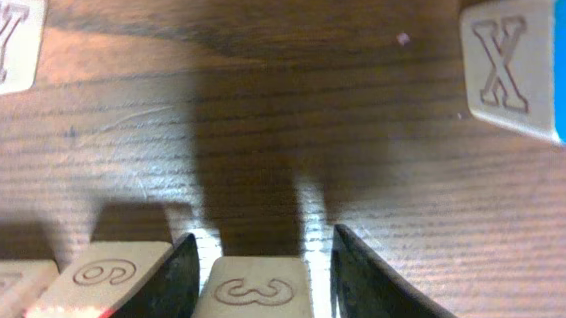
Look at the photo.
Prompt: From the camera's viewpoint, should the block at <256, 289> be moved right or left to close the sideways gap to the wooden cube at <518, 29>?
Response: right

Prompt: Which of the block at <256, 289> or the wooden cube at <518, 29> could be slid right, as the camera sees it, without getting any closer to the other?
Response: the wooden cube

